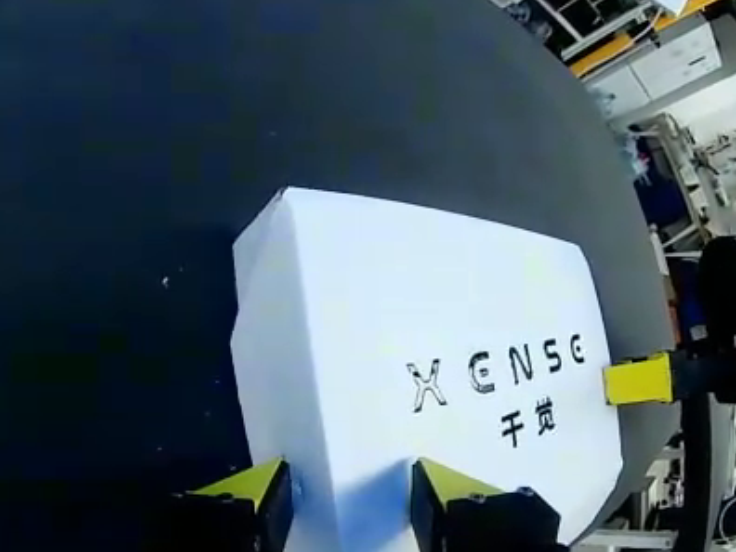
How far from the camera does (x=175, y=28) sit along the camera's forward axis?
0.151 meters

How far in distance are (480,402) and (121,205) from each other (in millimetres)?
144

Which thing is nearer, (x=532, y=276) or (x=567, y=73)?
(x=532, y=276)

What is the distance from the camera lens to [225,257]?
13.3 cm

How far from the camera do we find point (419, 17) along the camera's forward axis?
297 mm

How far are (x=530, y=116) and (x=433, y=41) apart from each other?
132 mm

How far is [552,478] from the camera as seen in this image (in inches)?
5.74

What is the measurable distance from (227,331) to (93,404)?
0.169 feet

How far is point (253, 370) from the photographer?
115mm

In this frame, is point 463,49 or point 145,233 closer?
point 145,233

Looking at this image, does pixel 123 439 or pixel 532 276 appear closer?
pixel 123 439

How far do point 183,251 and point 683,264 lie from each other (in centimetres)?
460.5

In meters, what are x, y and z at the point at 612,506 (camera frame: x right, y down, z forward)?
(0.220, 0.194, 0.251)

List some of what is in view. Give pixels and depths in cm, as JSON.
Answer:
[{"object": "box", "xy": [396, 341], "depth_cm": 11.3}]

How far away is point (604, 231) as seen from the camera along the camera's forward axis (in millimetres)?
383

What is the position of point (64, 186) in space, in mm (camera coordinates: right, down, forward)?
(-105, -35, 105)

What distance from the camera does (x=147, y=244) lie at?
0.118 m

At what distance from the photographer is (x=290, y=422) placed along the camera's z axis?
0.338 feet
